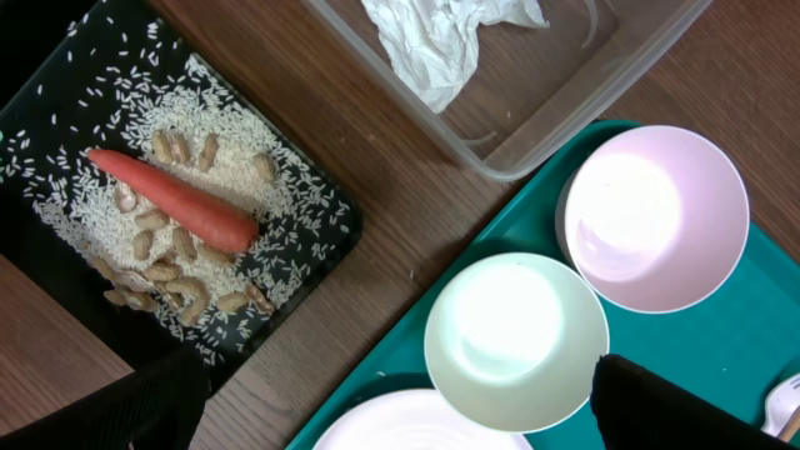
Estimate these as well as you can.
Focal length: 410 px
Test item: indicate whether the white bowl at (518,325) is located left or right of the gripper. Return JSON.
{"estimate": "right"}

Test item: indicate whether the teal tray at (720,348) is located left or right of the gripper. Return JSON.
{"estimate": "right"}

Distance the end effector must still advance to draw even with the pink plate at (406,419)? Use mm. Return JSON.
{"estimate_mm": 140}

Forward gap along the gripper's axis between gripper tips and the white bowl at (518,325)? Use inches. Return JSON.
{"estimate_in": 6.4}

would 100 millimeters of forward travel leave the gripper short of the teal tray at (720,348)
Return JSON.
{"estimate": true}

